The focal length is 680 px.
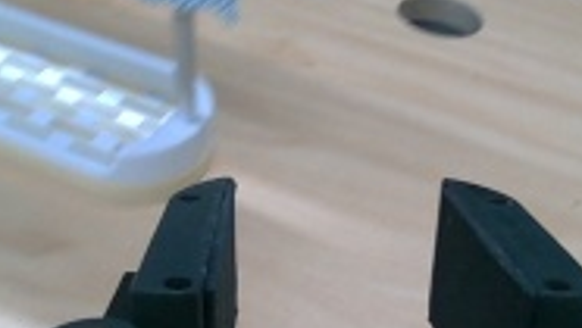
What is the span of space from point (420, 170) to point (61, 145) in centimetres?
15.0

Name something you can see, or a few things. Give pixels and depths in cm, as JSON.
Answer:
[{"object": "rack", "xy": [35, 82], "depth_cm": 29.9}]

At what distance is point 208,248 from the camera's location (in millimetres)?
82

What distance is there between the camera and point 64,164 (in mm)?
257

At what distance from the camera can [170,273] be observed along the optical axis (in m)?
0.077

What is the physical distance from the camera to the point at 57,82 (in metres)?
0.300

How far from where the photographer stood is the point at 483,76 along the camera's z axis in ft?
1.182

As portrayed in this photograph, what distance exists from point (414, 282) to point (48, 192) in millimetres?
146

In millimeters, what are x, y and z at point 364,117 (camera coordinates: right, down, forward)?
(34, -22, 323)

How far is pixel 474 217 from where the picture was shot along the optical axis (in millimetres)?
91

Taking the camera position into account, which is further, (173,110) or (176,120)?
(173,110)

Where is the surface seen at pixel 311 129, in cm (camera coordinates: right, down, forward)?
(0.9, -1.5, 31.2)

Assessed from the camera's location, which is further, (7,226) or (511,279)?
(7,226)

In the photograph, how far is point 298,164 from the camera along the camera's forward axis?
0.963 ft

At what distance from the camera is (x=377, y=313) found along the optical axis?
9.31 inches

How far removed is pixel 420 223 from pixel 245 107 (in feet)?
0.329

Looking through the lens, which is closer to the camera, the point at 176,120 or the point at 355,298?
the point at 355,298

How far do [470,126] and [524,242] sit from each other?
24.7cm
